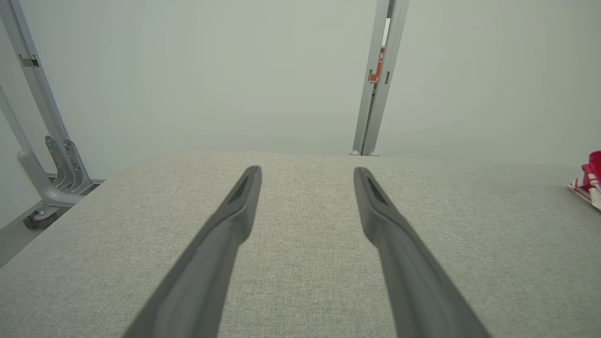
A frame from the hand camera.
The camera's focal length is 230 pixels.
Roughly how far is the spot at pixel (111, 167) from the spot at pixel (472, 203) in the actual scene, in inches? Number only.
41.8
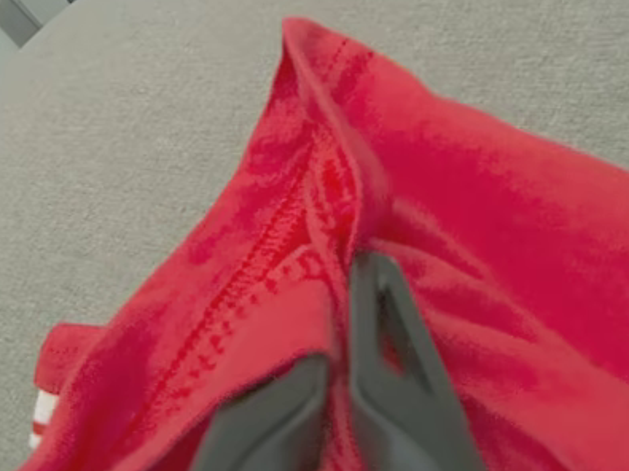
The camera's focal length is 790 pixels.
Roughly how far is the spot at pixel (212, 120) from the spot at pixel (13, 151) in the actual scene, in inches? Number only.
6.1
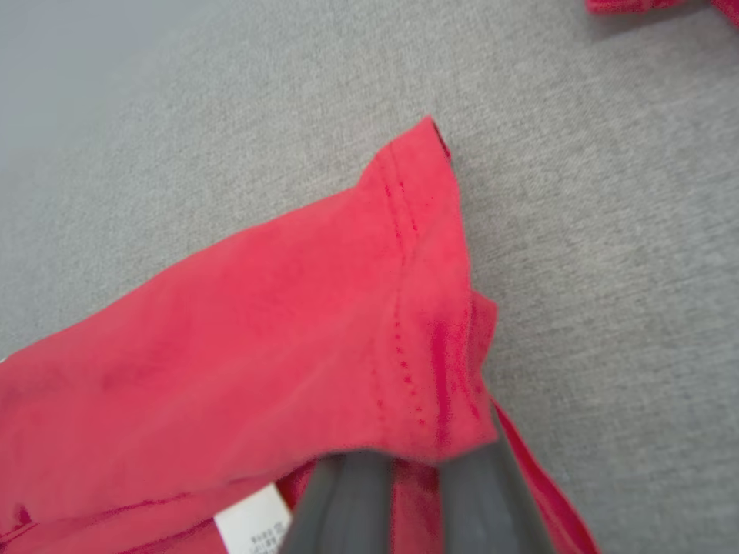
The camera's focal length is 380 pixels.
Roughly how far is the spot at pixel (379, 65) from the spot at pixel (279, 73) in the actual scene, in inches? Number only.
2.3
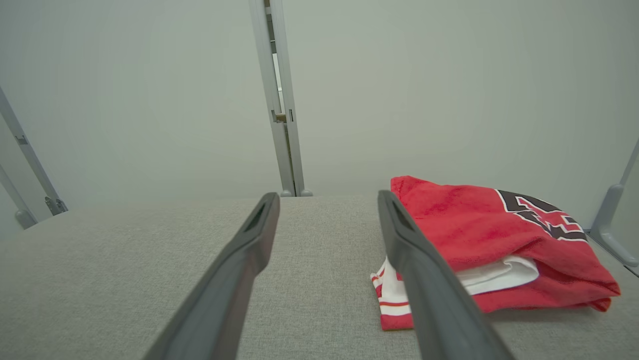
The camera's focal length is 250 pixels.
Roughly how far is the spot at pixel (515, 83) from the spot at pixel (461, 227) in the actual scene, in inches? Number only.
23.2
